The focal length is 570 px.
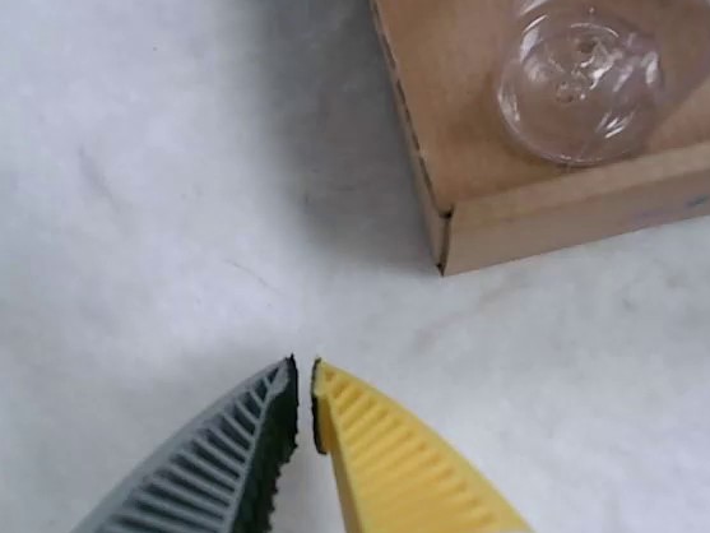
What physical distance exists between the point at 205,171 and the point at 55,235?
54 mm

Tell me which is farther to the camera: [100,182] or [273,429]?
[100,182]

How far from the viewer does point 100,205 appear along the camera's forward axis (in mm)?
188

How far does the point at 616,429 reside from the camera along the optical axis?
152 mm

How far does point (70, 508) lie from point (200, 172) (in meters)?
0.109

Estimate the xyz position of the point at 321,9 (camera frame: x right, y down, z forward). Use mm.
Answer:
(-11, -85, 193)

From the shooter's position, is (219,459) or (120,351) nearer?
(219,459)

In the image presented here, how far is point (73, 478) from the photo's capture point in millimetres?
167

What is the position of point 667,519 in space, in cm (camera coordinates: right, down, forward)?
(7.8, 6.3, 14.6)

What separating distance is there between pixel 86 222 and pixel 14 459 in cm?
7.6

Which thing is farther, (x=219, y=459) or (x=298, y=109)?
(x=298, y=109)

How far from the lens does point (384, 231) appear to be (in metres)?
0.174

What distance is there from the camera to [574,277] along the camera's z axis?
6.40 inches

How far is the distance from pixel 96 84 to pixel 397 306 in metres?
0.130

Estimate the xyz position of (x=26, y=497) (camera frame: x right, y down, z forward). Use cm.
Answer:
(-9.8, 6.9, 16.8)

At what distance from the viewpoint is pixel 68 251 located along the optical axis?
0.186 metres

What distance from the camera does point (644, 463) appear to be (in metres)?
0.149

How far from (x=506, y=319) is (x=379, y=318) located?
0.117 ft

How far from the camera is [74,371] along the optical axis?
0.573 ft

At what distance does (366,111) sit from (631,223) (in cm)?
8.4

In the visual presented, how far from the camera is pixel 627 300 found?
0.523 feet
